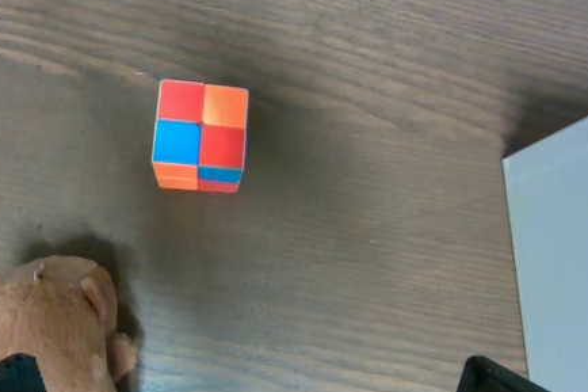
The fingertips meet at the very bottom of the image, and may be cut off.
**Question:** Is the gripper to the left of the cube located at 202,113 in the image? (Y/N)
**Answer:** N

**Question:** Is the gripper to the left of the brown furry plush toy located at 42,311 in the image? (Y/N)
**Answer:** N

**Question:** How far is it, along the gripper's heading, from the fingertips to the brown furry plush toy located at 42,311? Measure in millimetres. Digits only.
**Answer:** 84

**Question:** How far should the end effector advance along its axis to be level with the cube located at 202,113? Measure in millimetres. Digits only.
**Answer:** 173

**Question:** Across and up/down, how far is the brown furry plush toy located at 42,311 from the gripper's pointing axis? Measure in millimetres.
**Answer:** left: 87 / down: 46

